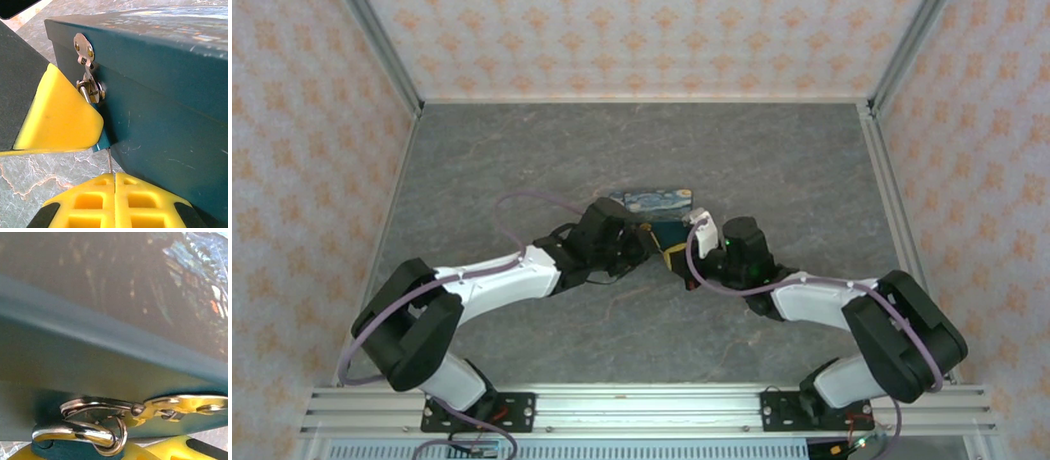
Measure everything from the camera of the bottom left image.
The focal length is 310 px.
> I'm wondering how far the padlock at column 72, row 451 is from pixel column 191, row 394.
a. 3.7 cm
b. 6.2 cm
a. 3.7 cm
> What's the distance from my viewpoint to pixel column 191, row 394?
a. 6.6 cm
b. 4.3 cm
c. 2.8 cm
a. 6.6 cm
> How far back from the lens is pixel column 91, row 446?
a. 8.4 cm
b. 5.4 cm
a. 8.4 cm
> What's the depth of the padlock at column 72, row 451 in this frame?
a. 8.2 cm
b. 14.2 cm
a. 8.2 cm
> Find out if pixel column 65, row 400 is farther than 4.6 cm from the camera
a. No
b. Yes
b. Yes
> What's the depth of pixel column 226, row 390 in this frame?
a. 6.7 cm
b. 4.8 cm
a. 6.7 cm
